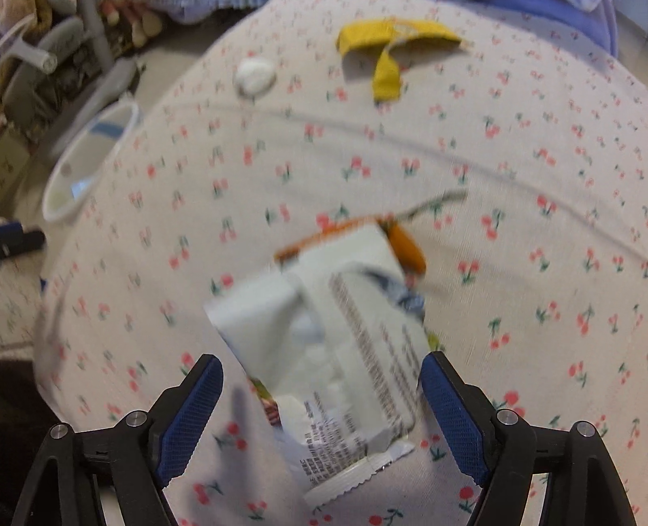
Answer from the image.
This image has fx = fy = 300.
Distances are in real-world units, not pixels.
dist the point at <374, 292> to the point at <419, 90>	171 mm
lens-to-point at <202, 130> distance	203 mm
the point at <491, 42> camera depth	199 mm
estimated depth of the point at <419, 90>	183 mm
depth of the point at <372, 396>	109 mm
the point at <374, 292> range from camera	99 mm
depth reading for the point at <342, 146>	173 mm
